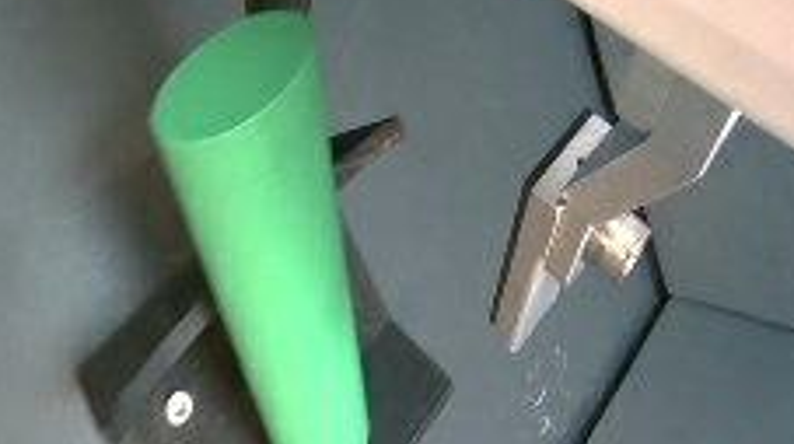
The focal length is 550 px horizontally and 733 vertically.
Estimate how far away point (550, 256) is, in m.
0.111
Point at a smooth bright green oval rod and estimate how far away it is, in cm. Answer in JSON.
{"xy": [243, 124], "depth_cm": 11.7}
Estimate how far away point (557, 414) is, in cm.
35.6
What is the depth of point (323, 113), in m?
0.141
